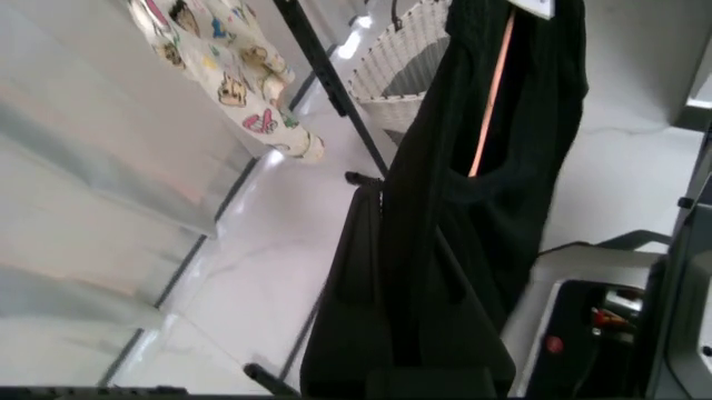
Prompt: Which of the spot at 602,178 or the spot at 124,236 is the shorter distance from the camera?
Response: The spot at 602,178 is the nearer one.

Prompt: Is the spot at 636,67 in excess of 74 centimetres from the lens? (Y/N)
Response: Y

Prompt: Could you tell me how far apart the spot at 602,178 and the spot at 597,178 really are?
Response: Just about 1.1 centimetres.

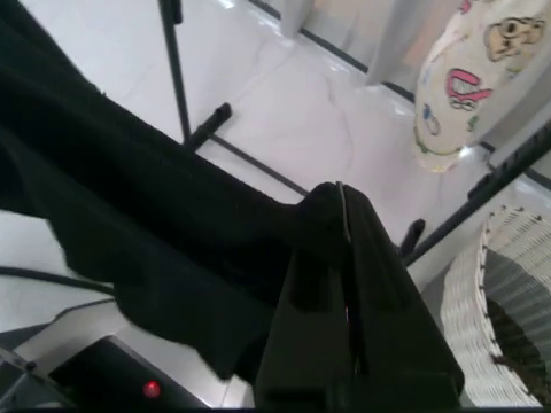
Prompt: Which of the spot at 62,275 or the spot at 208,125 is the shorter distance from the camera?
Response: The spot at 62,275 is the nearer one.

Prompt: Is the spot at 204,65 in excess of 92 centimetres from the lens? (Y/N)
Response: Y

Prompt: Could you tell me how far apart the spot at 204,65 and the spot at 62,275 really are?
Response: Just about 83.4 centimetres.

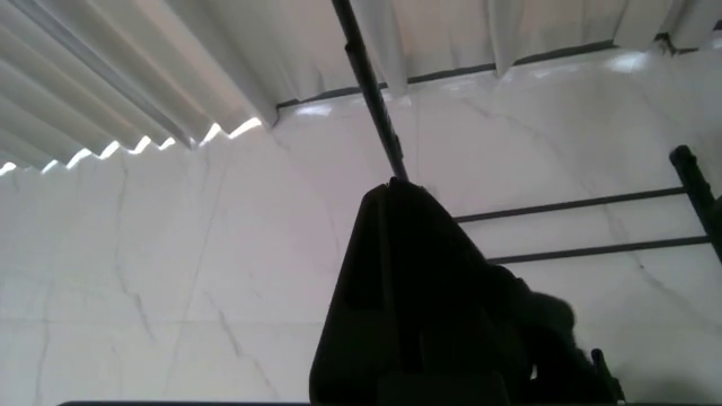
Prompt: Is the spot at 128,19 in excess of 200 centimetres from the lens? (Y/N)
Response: N

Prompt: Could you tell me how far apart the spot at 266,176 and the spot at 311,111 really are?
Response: Just about 34.6 centimetres.

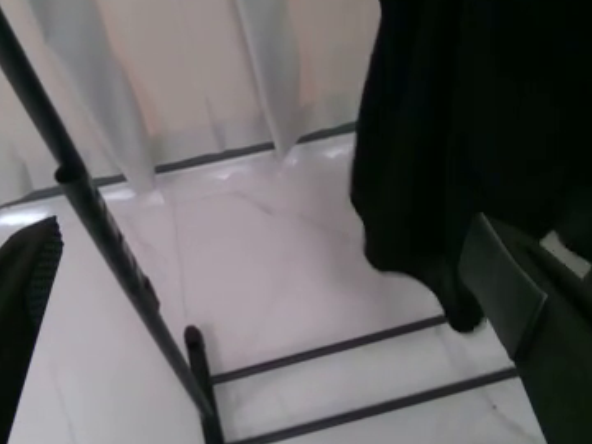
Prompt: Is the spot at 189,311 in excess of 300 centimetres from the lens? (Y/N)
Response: N

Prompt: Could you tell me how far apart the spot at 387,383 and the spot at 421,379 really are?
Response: Just about 6.9 centimetres.

